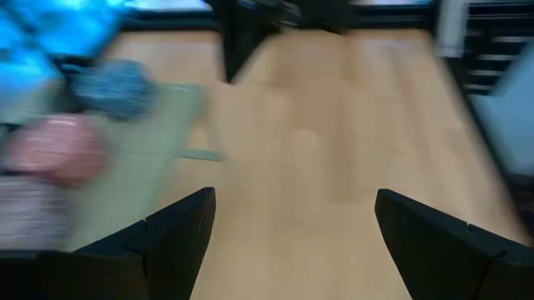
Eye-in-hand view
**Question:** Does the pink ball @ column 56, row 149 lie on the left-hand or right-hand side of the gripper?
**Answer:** Left.

